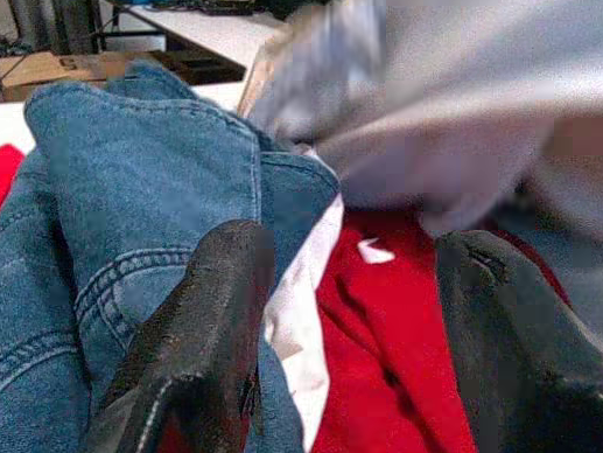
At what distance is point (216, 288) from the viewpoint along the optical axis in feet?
0.234

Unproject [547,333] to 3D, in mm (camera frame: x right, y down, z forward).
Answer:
(33, 14, 63)

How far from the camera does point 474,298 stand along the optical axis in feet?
0.264

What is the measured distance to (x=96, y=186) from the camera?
0.189m

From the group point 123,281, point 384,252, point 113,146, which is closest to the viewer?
point 123,281

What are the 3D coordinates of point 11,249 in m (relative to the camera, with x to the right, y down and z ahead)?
(-0.109, 0.008, 0.178)

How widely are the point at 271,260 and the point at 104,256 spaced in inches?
3.55

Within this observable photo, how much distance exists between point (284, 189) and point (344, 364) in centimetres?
9.5

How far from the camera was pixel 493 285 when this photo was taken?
0.073 meters

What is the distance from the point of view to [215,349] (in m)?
0.062

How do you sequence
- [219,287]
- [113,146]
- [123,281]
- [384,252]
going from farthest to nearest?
[384,252] → [113,146] → [123,281] → [219,287]

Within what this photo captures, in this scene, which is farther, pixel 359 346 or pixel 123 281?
pixel 359 346

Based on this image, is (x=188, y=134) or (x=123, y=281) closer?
(x=123, y=281)

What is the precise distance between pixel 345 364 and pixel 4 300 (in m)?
0.149

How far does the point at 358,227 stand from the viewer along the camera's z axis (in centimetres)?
32.5

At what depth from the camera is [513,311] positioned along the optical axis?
6.7 cm

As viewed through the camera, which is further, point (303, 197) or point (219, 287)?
point (303, 197)

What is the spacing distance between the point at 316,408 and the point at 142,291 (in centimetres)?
9.8

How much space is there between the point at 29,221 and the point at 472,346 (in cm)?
18.1

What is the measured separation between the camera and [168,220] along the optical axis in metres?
0.183

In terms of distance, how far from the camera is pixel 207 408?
0.061 m

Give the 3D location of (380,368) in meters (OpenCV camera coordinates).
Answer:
(0.039, 0.070, 0.234)

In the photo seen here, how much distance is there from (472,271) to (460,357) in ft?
0.060
